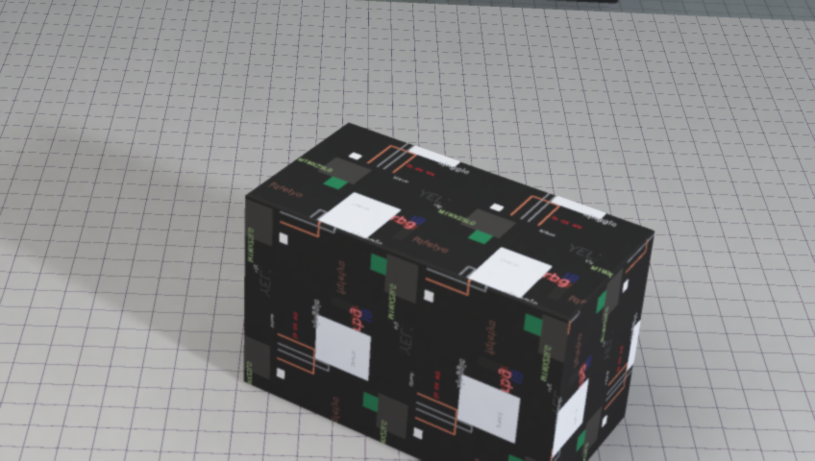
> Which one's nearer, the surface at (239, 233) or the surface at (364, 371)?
The surface at (364, 371)
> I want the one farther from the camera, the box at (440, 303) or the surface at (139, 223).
The surface at (139, 223)
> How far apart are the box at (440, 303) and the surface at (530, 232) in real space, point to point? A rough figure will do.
4 cm
